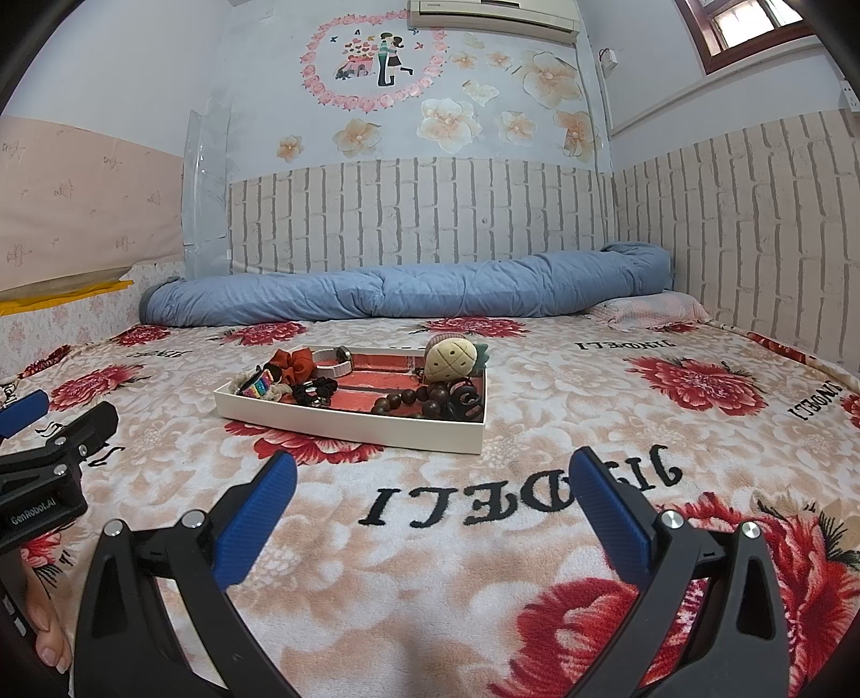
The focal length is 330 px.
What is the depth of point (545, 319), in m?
0.963
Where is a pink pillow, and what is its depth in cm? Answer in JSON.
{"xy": [651, 311], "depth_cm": 84.2}
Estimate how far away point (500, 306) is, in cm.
96.8
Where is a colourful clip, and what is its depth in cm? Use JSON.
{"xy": [256, 388], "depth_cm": 37.4}
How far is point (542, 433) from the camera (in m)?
0.331
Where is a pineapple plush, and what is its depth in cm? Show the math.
Location: (449, 361)
Endpoints: (455, 333), (455, 379)
Size in the image = 379 − 333 = 46 px
Actual size ≈ 5.0 cm
Distance = focal length × actual size ÷ size in the image = 330 × 5.0 ÷ 46 = 35.9 cm
